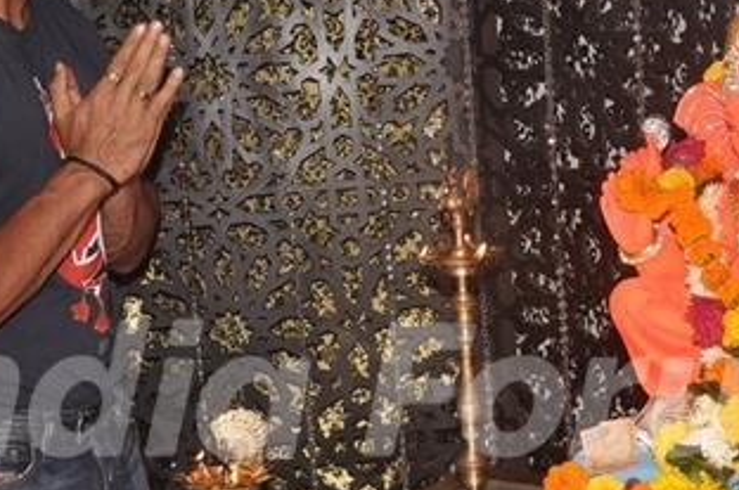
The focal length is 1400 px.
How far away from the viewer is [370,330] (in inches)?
142

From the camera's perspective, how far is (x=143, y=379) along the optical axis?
3.70 meters

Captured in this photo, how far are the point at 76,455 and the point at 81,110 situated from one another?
0.63m

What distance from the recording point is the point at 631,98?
3.37 metres

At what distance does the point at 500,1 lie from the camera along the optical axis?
351 cm

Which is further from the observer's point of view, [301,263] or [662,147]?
[301,263]

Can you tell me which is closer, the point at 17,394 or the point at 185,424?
the point at 17,394

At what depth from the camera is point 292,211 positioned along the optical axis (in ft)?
11.8

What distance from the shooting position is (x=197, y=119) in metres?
3.61

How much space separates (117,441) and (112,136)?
59 centimetres

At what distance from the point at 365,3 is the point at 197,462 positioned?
4.63 feet

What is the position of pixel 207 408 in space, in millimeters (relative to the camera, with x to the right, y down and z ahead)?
(-416, 420, 3646)

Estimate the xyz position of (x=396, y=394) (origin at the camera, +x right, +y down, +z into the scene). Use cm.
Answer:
(7, 38, 362)

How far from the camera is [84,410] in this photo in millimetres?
2602

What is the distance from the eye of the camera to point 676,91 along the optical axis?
10.9ft

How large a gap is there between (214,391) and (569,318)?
93 cm

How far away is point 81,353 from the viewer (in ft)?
8.68

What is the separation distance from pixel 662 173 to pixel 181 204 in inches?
53.1

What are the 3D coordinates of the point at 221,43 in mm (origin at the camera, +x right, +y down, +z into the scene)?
(-375, -511, 3553)

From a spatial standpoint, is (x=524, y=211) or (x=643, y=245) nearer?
(x=643, y=245)

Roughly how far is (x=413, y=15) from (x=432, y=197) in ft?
1.51
